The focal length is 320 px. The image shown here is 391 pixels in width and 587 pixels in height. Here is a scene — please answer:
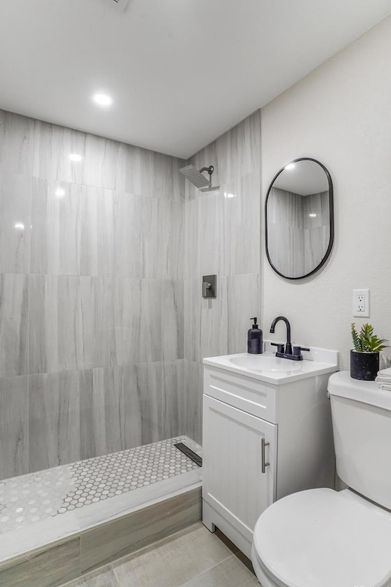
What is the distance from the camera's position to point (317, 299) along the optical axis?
1.68m

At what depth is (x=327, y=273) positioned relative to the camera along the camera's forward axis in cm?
162

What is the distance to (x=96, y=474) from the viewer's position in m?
2.07

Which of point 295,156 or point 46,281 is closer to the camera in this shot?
point 295,156

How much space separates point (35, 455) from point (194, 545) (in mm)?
1159

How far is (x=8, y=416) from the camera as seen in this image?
2.02m

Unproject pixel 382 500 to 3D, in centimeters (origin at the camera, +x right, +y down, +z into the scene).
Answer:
(66, 73, 113)

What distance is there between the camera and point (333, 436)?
147 centimetres

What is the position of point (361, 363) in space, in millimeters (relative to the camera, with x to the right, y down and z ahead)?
(679, 287, 1306)

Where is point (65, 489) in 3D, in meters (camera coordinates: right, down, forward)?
(-0.77, 1.15, 1.88)

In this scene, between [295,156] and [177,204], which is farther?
[177,204]

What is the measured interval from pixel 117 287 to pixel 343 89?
1.83 m

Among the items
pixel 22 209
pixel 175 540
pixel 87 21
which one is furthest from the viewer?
pixel 22 209

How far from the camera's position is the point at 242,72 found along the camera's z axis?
1.72m

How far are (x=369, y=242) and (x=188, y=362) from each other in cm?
170

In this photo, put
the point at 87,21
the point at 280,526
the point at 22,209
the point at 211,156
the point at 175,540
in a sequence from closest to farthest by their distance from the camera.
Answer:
the point at 280,526 < the point at 87,21 < the point at 175,540 < the point at 22,209 < the point at 211,156

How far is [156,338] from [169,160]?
1.49 meters

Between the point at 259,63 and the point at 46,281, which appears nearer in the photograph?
the point at 259,63

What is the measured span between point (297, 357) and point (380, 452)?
614 mm

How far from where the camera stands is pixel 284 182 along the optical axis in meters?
1.87

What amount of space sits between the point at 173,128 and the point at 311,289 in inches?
58.7

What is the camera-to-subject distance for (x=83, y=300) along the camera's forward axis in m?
2.29

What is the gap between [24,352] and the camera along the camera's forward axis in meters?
2.08
